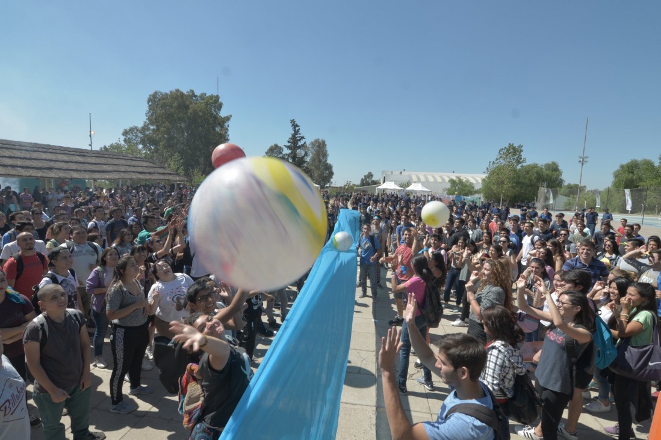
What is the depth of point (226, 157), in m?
3.617
